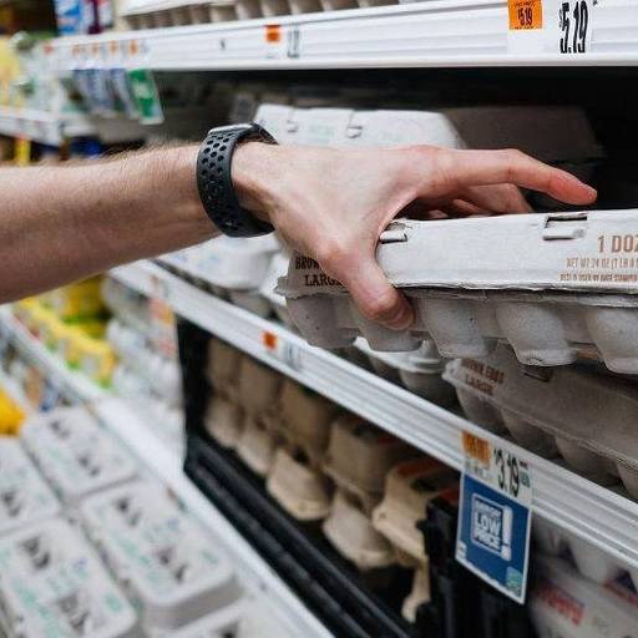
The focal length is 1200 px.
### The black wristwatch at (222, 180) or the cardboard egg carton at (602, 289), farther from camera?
black wristwatch

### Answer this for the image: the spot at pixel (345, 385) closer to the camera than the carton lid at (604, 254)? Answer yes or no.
no

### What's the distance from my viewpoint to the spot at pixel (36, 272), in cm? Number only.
85.6

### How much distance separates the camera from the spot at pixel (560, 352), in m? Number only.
0.634

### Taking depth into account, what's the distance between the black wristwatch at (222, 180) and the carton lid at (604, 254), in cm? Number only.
26.4

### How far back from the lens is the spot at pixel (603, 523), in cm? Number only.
69.2

